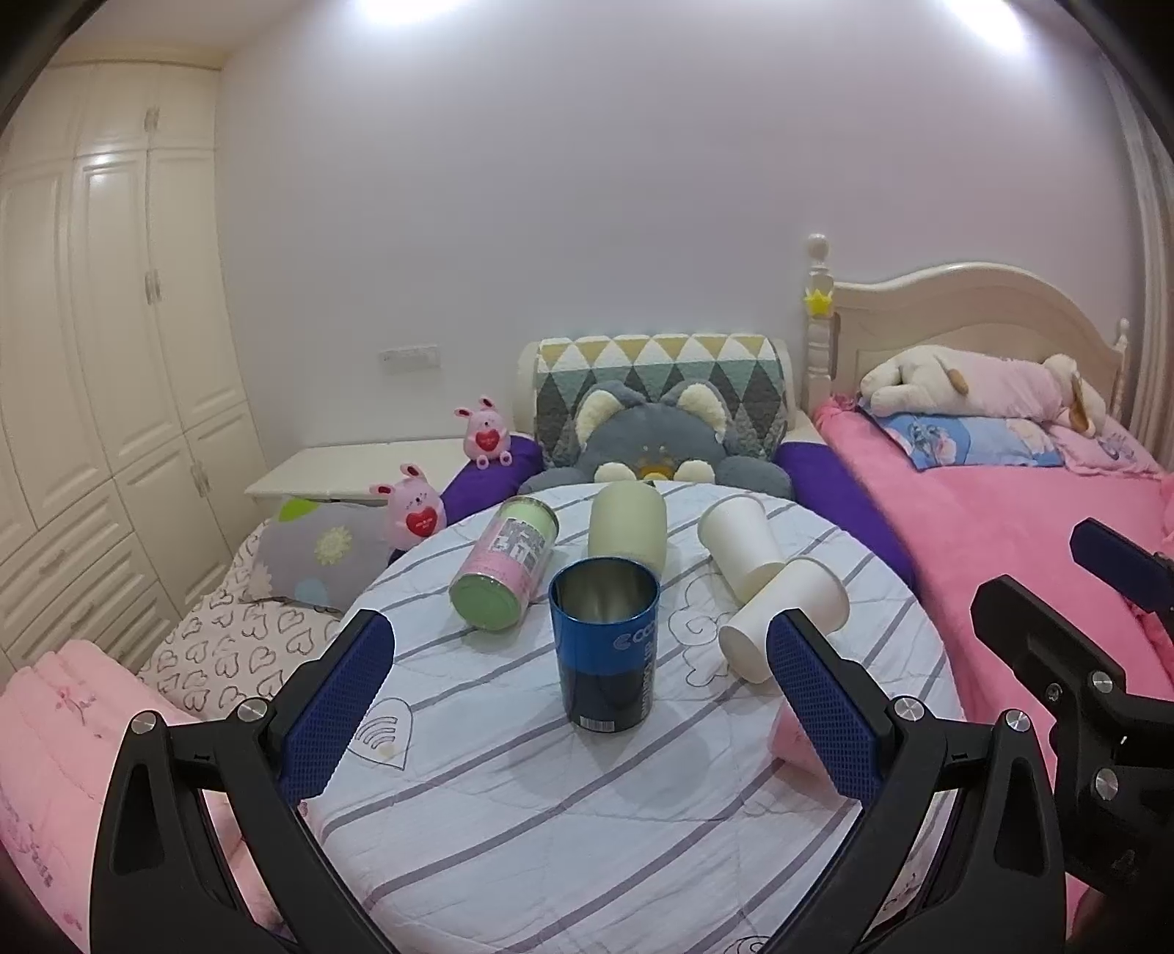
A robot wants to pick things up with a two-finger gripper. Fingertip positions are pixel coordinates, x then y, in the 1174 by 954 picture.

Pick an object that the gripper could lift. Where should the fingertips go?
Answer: [[536, 630], [677, 619]]

